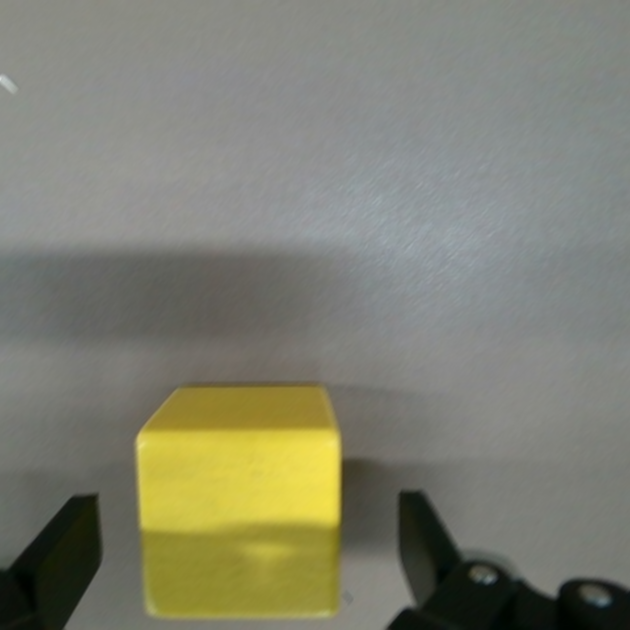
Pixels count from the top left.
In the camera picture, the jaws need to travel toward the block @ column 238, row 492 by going up.
